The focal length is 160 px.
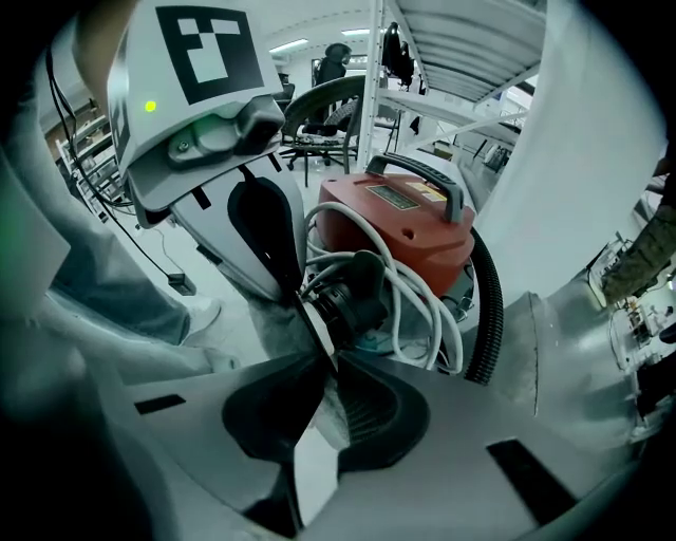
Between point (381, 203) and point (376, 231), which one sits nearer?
point (376, 231)

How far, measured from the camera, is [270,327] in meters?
0.123

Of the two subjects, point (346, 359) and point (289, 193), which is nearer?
point (346, 359)

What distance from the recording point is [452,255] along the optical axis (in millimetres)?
145

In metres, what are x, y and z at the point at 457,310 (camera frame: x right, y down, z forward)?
(0.174, 0.059, 0.194)

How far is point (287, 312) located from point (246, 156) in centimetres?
11.9

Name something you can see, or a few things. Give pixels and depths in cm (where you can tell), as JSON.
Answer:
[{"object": "red vacuum cleaner", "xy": [401, 227], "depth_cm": 13.6}, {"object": "ribbed black hose", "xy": [490, 305]}, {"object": "white cord", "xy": [423, 305]}]

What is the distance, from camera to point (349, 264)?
0.472 ft

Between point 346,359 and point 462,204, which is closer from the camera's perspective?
point 346,359

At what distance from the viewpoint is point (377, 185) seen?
0.646 feet

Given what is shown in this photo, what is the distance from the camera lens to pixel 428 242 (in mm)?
131

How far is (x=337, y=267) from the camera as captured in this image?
0.508 ft

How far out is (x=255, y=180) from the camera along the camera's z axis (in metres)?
0.099

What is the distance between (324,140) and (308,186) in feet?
1.818

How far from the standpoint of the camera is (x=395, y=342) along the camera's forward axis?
0.146m

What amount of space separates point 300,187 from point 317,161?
701 millimetres

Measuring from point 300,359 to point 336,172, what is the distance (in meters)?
1.547

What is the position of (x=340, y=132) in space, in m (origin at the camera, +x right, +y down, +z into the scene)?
(0.018, -0.693, 0.663)
